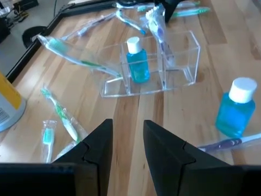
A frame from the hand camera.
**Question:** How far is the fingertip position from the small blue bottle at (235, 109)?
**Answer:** I'd put it at 0.179 meters.

